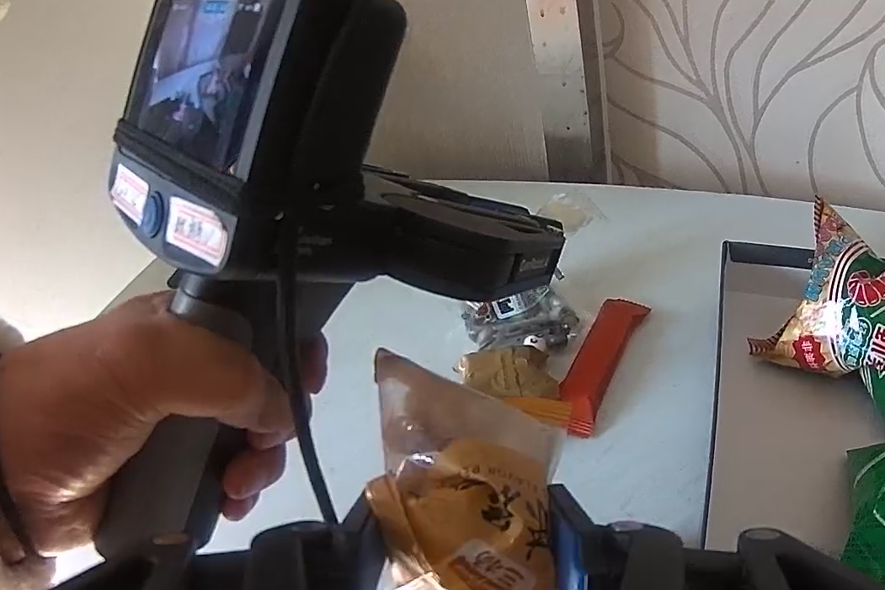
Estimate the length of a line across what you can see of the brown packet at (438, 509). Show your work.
Actual size ≈ 3.4 cm
Endpoints: (375, 513), (547, 504)
Size in the image = √((547 − 375)² + (513 − 504)²) = 172 px
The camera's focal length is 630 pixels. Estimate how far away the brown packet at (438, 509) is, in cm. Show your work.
Distance = focal length × actual size ÷ size in the image = 630 × 3.4 ÷ 172 = 12.5 cm
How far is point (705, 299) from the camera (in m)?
0.414
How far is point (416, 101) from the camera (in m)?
0.654
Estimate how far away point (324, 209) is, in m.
0.142
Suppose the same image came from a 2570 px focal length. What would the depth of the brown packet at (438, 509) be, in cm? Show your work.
Distance = focal length × actual size ÷ size in the image = 2570 × 3.4 ÷ 172 = 50.8 cm
